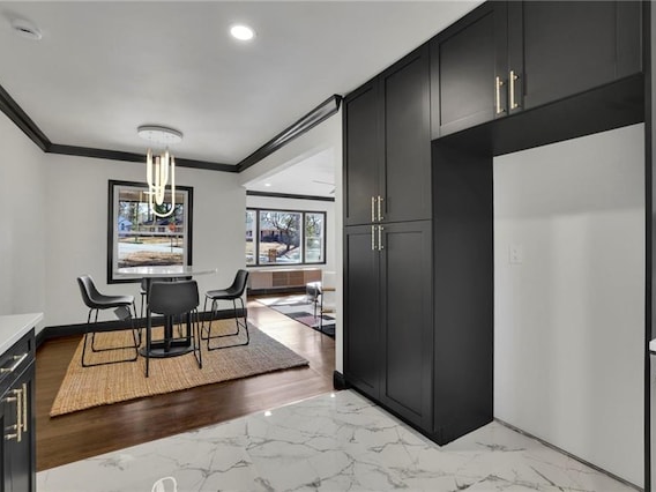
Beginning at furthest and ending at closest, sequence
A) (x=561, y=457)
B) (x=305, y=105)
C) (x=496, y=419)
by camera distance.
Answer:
(x=305, y=105)
(x=496, y=419)
(x=561, y=457)

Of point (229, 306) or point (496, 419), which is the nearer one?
point (496, 419)

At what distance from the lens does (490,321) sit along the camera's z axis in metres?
2.39

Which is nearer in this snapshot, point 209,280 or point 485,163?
point 485,163

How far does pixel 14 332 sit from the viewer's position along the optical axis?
131 cm

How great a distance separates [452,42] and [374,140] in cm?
80

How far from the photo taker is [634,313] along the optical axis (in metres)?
1.75

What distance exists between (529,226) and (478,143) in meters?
0.62

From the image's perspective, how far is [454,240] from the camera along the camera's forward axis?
2.19m

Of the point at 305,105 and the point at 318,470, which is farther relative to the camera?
the point at 305,105

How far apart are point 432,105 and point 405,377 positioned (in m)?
1.73

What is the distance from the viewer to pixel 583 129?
1.84m

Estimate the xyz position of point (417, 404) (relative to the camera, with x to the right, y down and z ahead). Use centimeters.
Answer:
(57, 101, 222)

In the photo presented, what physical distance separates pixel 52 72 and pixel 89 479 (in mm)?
2741

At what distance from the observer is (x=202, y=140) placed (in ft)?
14.3

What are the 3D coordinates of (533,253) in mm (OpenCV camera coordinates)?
(1283, 47, 2190)

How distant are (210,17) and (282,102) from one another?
1.20m

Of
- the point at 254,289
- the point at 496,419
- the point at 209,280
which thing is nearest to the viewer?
the point at 496,419

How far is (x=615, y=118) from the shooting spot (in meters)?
1.67

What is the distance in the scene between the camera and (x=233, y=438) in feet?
7.34

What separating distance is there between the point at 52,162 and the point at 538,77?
5443 millimetres

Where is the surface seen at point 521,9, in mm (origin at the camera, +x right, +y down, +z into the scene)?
(898, -1097, 1625)

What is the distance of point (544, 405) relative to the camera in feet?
7.00
